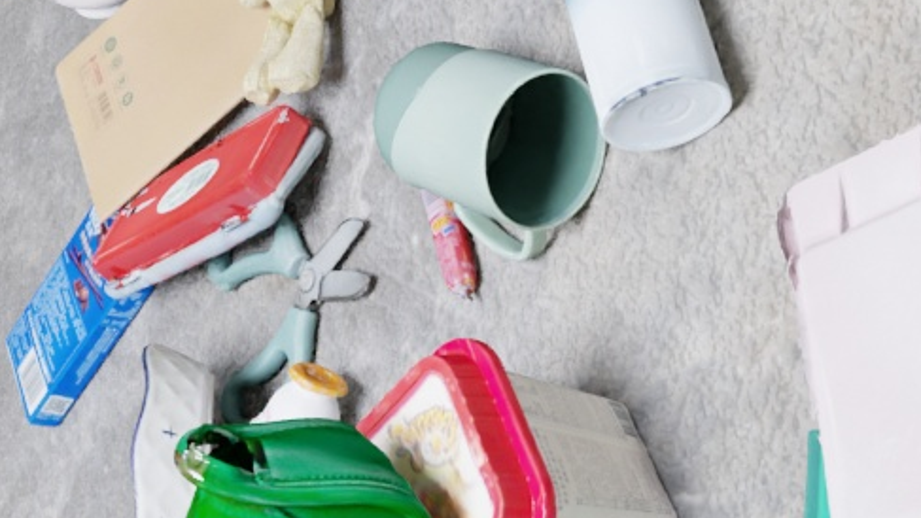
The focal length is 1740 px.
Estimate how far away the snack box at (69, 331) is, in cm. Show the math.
Opposite edges: (90, 211), (33, 424)
Physical size ≈ 16.0 cm
Size in the image = √((90 - 33)² + (424 - 211)²) = 220 px
Depth = focal length · physical size / size in the image = 1740 · 16.0 / 220 = 126.5 cm
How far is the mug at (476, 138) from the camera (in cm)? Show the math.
Opposite edges: (376, 144), (606, 144)
Physical size ≈ 12.1 cm
Size in the image = 606 - 376 = 230 px
Depth = focal length · physical size / size in the image = 1740 · 12.1 / 230 = 91.5 cm
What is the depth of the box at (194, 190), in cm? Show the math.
Opposite edges: (94, 273), (324, 131)
Physical size ≈ 17.4 cm
Size in the image = √((324 - 94)² + (273 - 131)²) = 270 px
Depth = focal length · physical size / size in the image = 1740 · 17.4 / 270 = 112.1 cm
